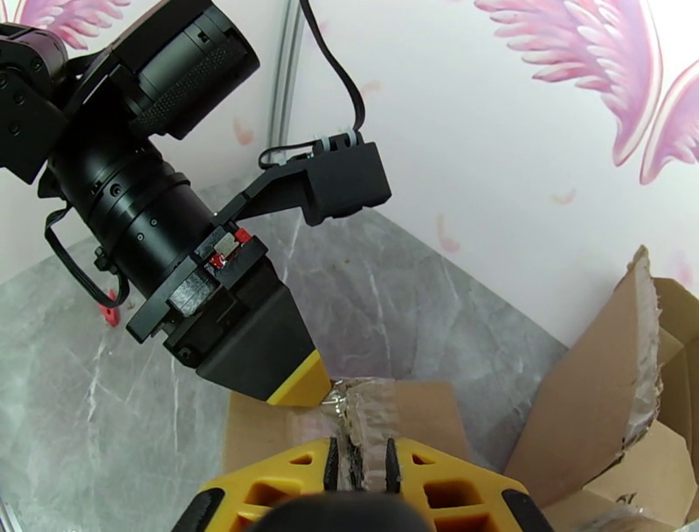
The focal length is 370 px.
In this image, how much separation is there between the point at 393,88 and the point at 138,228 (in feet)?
1.572

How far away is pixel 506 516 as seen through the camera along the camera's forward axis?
0.051 metres

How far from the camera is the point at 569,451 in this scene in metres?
0.208

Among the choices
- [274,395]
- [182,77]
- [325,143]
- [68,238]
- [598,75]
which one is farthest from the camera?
[68,238]

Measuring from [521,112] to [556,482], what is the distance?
0.416 meters

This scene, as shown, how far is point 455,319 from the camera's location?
1.569 ft

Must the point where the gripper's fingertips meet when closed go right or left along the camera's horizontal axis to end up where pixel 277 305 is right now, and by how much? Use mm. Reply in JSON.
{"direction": "left", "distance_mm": 39}

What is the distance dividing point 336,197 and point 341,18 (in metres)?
0.512

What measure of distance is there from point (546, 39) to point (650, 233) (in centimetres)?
27.2

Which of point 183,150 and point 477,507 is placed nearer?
point 477,507

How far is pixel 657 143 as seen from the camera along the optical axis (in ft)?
0.979

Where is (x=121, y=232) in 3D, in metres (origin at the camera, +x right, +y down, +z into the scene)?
(-0.108, -0.016, 0.140)

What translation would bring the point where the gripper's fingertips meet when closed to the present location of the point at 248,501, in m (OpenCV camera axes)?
(-0.024, -0.003, -0.032)

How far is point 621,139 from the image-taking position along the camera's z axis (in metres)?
0.332

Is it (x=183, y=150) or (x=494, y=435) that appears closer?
(x=494, y=435)

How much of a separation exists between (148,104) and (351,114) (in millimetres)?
502

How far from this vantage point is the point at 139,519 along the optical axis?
8.32 inches

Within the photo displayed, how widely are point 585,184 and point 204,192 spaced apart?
1.917 ft

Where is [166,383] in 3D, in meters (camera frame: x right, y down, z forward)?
(-0.199, 0.119, 0.324)

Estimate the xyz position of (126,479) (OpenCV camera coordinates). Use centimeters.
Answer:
(-21.4, 19.4, 23.5)

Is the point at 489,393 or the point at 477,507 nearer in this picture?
the point at 477,507

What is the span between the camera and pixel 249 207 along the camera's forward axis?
17.1 cm

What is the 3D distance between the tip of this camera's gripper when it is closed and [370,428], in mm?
89

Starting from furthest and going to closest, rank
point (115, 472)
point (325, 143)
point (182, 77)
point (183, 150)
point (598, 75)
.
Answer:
point (183, 150), point (598, 75), point (115, 472), point (325, 143), point (182, 77)

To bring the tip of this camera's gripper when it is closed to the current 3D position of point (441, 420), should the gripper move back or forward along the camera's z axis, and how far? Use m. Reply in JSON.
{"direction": "forward", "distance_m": 0.097}

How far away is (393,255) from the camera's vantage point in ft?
1.819

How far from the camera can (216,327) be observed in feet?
0.518
